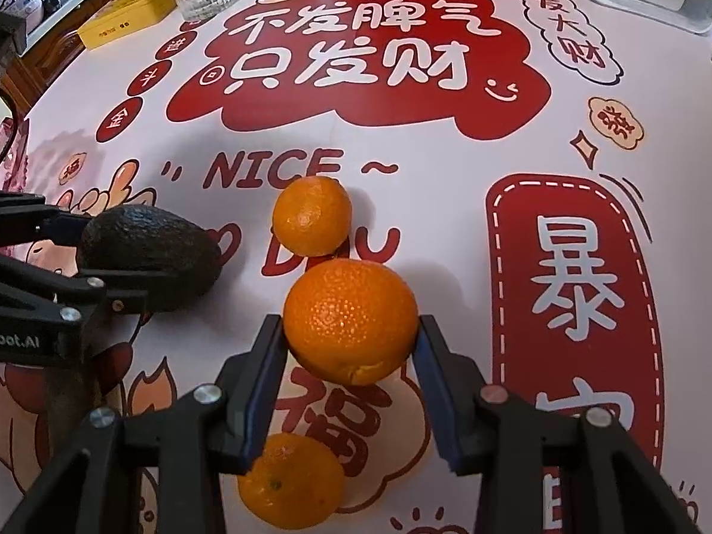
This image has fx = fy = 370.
Planning a pinch grasp on the smaller orange near <312, 209>: how wide is it?
a) 0.02 m
b) 0.04 m
b)
Quick one: depth of the yellow box near <133, 12>?
a) 1.74 m
b) 0.85 m
c) 0.42 m
d) 3.56 m
c)
how far away is the yellow box near <133, 12> from the smaller orange near <312, 209>
a) 0.52 m
b) 0.24 m
a)
